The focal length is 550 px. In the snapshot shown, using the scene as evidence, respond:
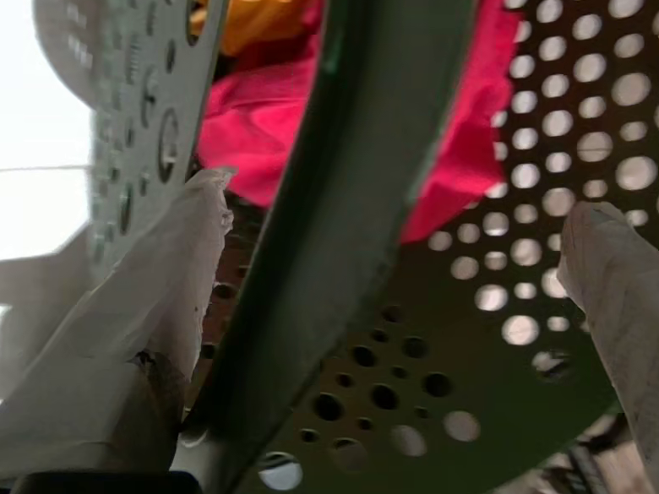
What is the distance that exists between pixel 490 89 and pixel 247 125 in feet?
0.450

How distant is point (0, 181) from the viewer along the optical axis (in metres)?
0.419

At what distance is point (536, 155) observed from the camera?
31.8 centimetres

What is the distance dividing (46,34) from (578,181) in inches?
13.76

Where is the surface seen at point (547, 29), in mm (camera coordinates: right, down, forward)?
(126, -125, 308)

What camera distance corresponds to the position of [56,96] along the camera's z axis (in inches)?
15.56

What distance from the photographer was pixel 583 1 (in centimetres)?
29.5

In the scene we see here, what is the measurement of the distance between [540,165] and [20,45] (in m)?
0.341

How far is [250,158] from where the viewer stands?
0.330 m

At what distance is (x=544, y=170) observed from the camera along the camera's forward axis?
31.5 centimetres

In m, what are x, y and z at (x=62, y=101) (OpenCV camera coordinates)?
(-0.193, -0.105, 0.400)

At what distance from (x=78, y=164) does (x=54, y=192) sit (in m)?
0.032

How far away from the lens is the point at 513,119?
1.067 ft

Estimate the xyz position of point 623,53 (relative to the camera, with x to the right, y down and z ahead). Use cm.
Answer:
(15.7, -10.3, 28.4)

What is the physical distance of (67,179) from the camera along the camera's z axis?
0.441 m

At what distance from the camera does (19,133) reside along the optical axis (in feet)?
1.315

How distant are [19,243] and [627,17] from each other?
468 millimetres
